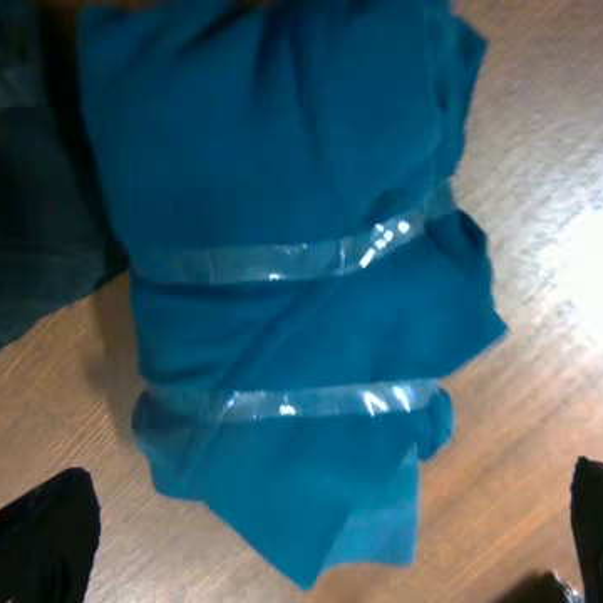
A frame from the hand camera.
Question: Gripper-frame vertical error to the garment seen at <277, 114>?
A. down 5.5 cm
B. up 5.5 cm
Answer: B

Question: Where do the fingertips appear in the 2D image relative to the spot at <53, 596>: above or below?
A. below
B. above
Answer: B

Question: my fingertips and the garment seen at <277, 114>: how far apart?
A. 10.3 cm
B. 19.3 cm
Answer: A

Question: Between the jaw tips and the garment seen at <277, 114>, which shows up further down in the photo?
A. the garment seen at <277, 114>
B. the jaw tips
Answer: B

